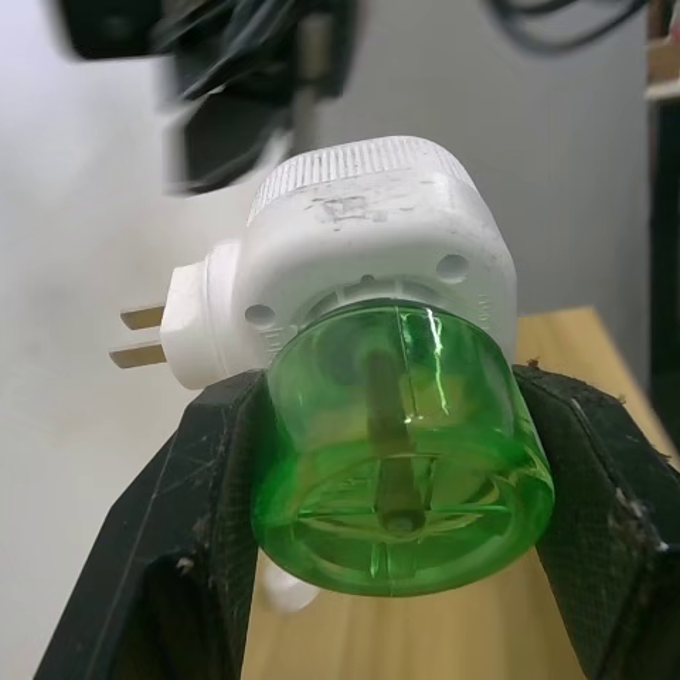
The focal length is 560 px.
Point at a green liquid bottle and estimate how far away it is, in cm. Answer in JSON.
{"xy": [404, 485], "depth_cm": 7.0}
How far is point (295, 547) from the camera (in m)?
0.077
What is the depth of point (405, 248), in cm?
8.9
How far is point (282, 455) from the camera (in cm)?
7.4
